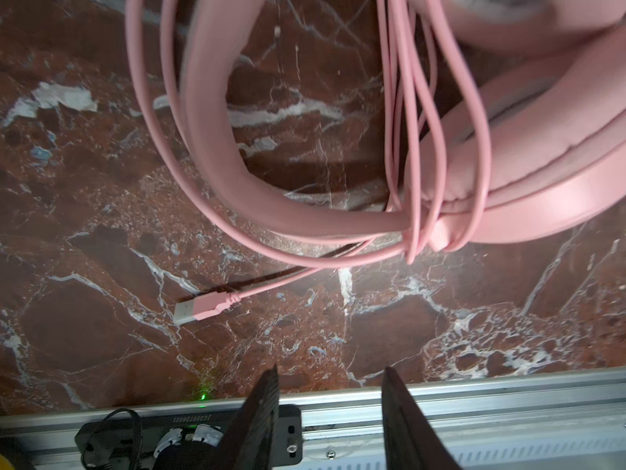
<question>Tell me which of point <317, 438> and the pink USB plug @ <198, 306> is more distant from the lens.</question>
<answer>Point <317, 438>.</answer>
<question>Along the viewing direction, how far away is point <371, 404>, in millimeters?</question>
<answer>265 mm.</answer>
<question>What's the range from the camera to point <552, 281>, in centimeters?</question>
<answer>22.2 cm.</answer>
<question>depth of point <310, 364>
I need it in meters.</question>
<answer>0.241 m.</answer>
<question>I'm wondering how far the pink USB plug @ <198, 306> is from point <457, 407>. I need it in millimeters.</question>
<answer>276 mm.</answer>
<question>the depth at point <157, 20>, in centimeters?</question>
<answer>14.7 cm.</answer>
